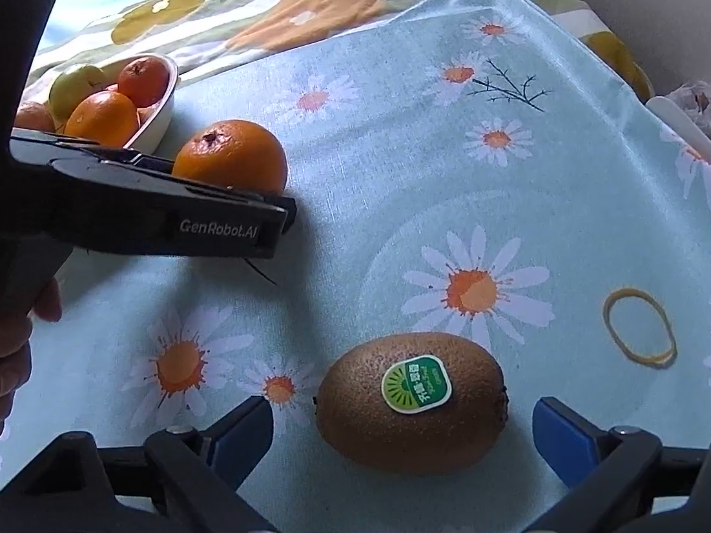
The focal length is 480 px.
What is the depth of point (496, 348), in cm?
19.3
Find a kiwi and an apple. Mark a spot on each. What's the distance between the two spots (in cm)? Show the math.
Kiwi: pixel (451, 435), depth ≈ 14.6 cm
Apple: pixel (82, 80), depth ≈ 30.4 cm
Offset in the image plane ≈ 35.2 cm
Depth offset = 30.4 - 14.6 = 15.8 cm
Distance = sqrt(offset in the image plane^2 + depth offset^2) = sqrt(35.2^2 + 15.8^2) = 38.6 cm
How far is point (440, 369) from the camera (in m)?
0.151
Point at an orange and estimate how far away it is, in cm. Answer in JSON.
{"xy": [232, 153], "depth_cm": 21.4}
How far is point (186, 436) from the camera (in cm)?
9.4
